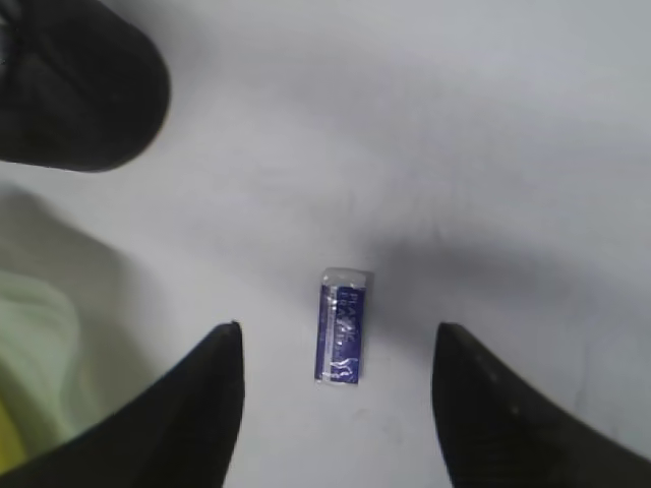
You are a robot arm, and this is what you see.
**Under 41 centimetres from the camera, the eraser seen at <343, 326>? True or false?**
True.

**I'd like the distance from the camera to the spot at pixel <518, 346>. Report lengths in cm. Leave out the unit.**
23.2

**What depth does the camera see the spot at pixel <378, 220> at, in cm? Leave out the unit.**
24.4

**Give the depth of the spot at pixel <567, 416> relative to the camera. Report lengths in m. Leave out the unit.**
0.080

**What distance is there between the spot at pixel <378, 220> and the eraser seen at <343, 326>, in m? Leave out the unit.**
0.054

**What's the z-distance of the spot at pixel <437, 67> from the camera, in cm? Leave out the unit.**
24.4

